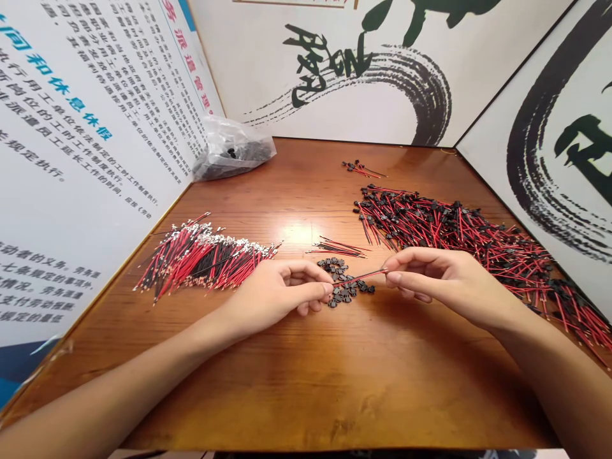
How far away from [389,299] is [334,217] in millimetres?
189

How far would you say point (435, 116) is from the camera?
490 millimetres

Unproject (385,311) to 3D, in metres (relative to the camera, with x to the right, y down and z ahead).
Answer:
(0.100, 0.137, 0.253)

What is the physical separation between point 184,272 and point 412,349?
30.1cm

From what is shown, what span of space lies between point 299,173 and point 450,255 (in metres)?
0.360

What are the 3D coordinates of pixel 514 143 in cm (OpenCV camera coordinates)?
(40.4, -22.2, 39.5)

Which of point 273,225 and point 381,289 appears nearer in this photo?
point 381,289

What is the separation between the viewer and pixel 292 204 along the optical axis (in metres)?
0.380

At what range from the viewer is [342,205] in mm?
382

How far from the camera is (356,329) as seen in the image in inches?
9.38

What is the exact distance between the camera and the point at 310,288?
0.606 feet

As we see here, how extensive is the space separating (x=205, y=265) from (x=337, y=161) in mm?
409

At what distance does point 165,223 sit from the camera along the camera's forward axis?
14.02 inches

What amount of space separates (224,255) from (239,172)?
257 mm

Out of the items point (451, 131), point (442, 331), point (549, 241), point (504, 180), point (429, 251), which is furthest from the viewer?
point (451, 131)

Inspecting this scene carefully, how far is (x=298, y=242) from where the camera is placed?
323 mm

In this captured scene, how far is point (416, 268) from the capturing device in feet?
0.740

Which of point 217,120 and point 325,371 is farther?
point 217,120

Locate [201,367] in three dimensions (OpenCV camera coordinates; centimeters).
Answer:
(-11.1, 19.6, 21.9)

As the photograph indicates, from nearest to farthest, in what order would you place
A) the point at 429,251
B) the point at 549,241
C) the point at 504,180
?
the point at 429,251 → the point at 549,241 → the point at 504,180

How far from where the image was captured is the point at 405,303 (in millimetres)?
262

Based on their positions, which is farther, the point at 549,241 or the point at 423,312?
the point at 549,241

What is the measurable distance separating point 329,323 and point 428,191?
0.378 metres
